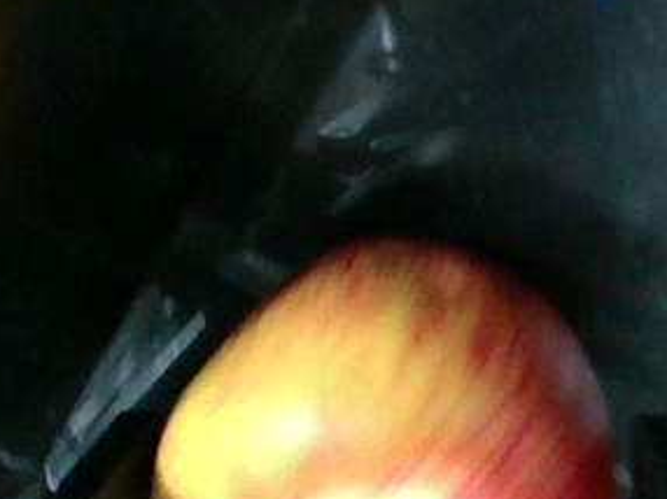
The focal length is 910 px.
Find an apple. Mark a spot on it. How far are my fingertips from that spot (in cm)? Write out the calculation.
Where the fingertips would meet: at (398, 475), depth: about 16.4 cm
Apple: at (383, 486), depth: about 11.7 cm
Ahead = object depth - fingertip depth = 11.7 - 16.4 = -4.7 cm
Right of the fingertips: about 0.1 cm
Down from the fingertips: about -1.7 cm
Total distance = sqrt(ahead^2 + right^2 + down^2) = sqrt((-4.7)^2 + 0.1^2 + (-1.7)^2) = 5.0 cm
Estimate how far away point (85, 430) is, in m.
0.21
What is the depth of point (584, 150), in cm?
16.8
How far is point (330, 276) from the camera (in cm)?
13.5
